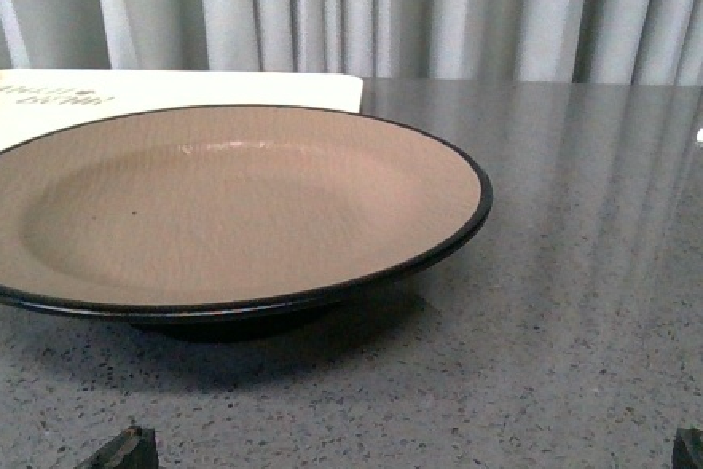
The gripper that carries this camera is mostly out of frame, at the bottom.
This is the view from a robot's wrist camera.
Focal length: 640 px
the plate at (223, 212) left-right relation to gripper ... Left.
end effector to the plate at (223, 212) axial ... 0.215 m.
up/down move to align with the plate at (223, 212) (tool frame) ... 0.047 m down.
